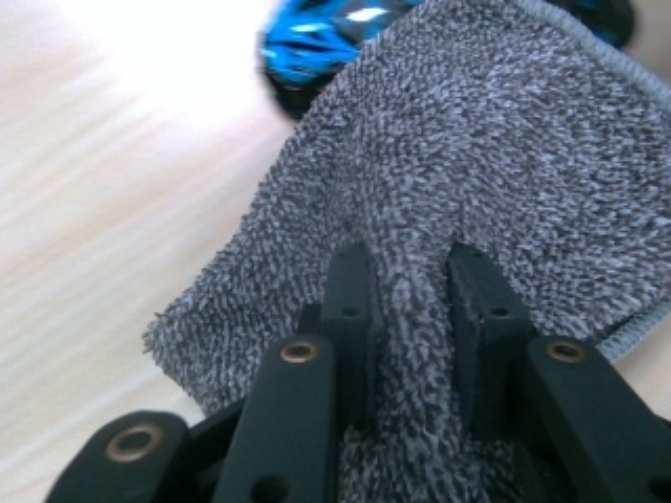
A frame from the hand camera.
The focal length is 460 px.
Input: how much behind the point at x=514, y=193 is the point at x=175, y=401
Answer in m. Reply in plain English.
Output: The front-to-back separation from the point at x=514, y=193 back to the point at x=175, y=401 is 0.041 metres.
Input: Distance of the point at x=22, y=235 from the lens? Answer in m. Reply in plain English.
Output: The depth at the point at x=22, y=235 is 0.174 metres.
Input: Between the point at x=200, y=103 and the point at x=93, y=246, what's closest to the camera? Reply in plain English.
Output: Of the point at x=200, y=103 and the point at x=93, y=246, nearest the camera position is the point at x=93, y=246.
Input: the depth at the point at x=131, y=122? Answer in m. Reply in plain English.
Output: The depth of the point at x=131, y=122 is 0.197 metres.
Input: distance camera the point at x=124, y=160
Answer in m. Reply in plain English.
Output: The z-distance from the camera to the point at x=124, y=160 is 0.188 metres.
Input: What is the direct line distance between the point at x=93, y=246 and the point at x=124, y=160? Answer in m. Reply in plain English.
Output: The actual distance between the point at x=93, y=246 and the point at x=124, y=160 is close to 0.039 metres.
